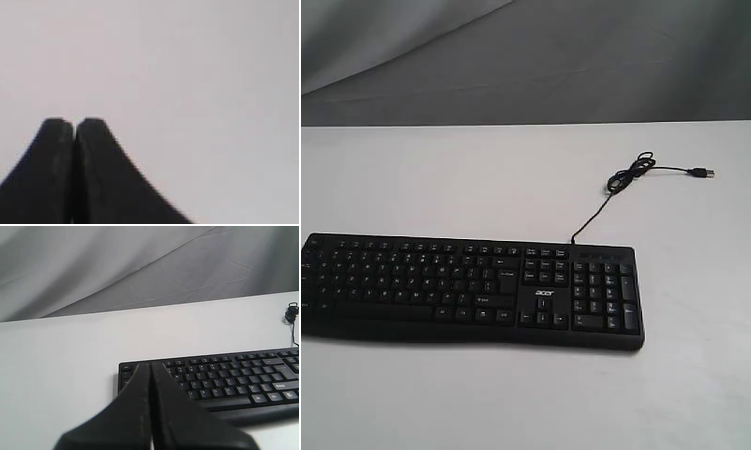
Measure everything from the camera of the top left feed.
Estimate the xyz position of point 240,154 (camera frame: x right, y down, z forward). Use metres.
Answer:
(0.057, 0.027, 0.378)

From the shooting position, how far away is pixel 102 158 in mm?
97

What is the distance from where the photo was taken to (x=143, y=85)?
0.42 meters

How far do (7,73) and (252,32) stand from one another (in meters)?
0.21

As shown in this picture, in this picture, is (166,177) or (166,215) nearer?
(166,215)

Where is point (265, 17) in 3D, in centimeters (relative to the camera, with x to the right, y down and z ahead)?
(10.3, -8.5, 50.7)

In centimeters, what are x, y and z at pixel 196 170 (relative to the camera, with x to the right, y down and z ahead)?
(2.9, 3.6, 36.5)

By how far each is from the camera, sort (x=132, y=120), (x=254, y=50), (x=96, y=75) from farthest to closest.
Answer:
1. (x=254, y=50)
2. (x=96, y=75)
3. (x=132, y=120)

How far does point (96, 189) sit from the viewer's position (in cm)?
8.8

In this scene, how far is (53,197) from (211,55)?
384mm

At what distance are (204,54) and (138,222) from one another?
0.39 metres

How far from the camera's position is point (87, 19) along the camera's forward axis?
1.598 ft

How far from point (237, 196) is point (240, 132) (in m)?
0.06

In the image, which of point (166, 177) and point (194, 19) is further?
point (194, 19)

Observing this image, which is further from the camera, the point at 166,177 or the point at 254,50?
the point at 254,50

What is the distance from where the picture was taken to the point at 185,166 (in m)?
0.37

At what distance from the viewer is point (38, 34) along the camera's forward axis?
46.4cm

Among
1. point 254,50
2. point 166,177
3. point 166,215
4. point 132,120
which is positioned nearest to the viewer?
point 166,215

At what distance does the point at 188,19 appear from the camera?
1.632 ft

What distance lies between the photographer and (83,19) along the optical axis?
1.596ft

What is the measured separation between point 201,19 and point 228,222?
215mm

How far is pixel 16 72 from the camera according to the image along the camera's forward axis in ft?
1.39

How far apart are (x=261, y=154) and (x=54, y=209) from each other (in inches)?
12.29
